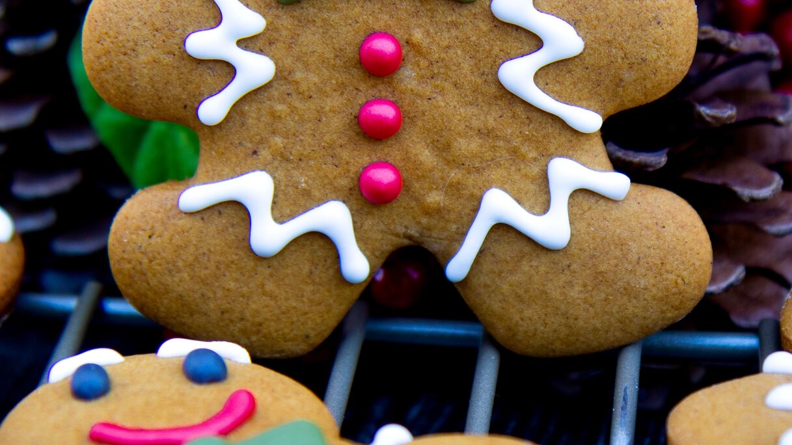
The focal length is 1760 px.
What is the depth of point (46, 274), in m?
0.31
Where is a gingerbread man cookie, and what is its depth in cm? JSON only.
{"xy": [397, 56], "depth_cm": 26.1}
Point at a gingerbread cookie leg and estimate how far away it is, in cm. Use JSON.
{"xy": [584, 267], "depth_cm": 26.3}
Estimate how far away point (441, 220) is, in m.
0.27
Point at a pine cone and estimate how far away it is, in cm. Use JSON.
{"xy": [729, 170], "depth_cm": 28.3}
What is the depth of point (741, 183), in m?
0.28
